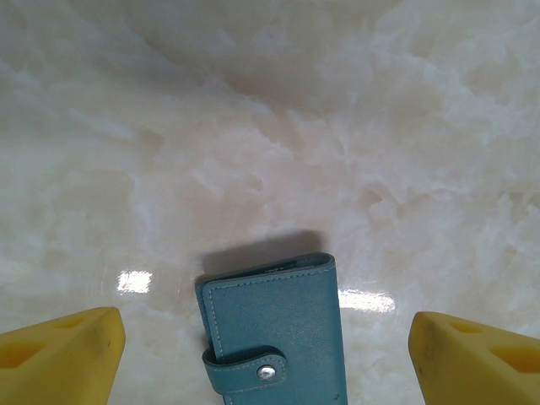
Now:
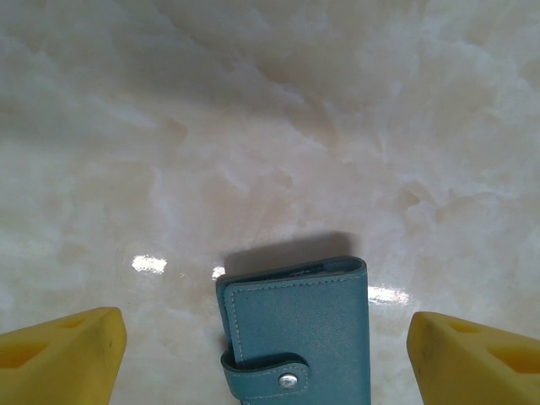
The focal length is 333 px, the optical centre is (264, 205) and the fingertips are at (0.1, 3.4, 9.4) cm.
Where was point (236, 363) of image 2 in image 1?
[216, 358]
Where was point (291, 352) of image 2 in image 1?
[268, 345]
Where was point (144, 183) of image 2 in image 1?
[124, 190]
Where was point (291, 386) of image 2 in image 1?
[269, 378]
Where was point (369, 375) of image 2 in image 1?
[344, 364]
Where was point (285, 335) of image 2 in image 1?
[262, 329]
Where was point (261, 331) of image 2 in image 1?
[238, 326]
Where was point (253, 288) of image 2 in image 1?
[230, 285]
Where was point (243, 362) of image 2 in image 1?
[223, 357]
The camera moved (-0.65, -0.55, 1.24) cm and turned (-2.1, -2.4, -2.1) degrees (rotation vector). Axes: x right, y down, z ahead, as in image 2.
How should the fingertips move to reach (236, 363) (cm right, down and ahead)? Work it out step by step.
Same point in image 1: (216, 358)
Lens distortion: small
With the camera's turn undone = (216, 358) rotated by (2.1, 2.4, 2.1) degrees = (226, 341)
Disparity in y = 341 - 363 = -22 px
Pixels from centre = 341 - 205 = 136 px
Depth = (focal length × move down - pixels from centre × move ahead) / disparity = (333 × (-0.55) - 136 × 1.24) / (-22) = (-183.15 - 168.64) / (-22) = -351.79 / (-22) = 16.0 cm
Right of the camera = (x - centre x) × depth / focal length = (236 - 264) × 16.0 / 333 = -1.3 cm
Down from the camera = (y - centre y) × depth / focal length = (363 - 205) × 16.0 / 333 = 7.6 cm
Offset = (right, down, depth) - fingertips = (-1.3, 7.6, 16.0) - (0.1, 3.4, 9.4) = (-1.4, 4.2, 6.6) cm
Between the fingers? no
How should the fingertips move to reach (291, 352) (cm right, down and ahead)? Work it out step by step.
Same point in image 1: (268, 345)
Lens distortion: small
With the camera's turn undone = (268, 345) rotated by (2.1, 2.4, 2.1) degrees = (277, 331)
Disparity in y = 331 - 352 = -21 px
Pixels from centre = 331 - 205 = 126 px
Depth = (focal length × move down - pixels from centre × move ahead) / disparity = (333 × (-0.55) - 126 × 1.24) / (-21) = (-183.15 - 156.24) / (-21) = -339.39 / (-21) = 16.2 cm
Right of the camera = (x - centre x) × depth / focal length = (291 - 264) × 16.2 / 333 = 1.3 cm
Down from the camera = (y - centre y) × depth / focal length = (352 - 205) × 16.2 / 333 = 7.2 cm
Offset = (right, down, depth) - fingertips = (1.3, 7.2, 16.2) - (0.1, 3.4, 9.4) = (1.2, 3.8, 6.8) cm
Between the fingers? no
